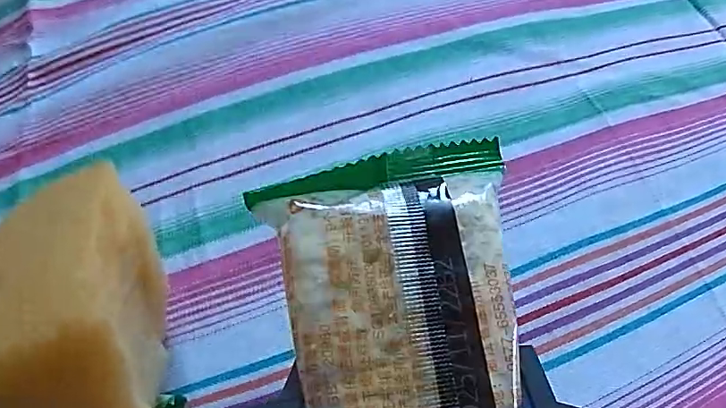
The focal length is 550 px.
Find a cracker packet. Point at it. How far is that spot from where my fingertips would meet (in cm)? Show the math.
Where the fingertips would meet: at (419, 366), depth ≈ 12.9 cm
Cracker packet: at (405, 395), depth ≈ 9.7 cm
Ahead = object depth - fingertip depth = 9.7 - 12.9 = -3.2 cm
Right of the fingertips ≈ -0.3 cm
Down from the fingertips ≈ -0.4 cm
Total distance = √(ahead² + right² + down²) = √((-3.2)² + (-0.3)² + (-0.4)²) = 3.2 cm
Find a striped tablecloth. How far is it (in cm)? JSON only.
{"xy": [687, 90], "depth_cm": 21.4}
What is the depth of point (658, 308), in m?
0.162
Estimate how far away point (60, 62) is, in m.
0.214
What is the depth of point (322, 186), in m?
0.114
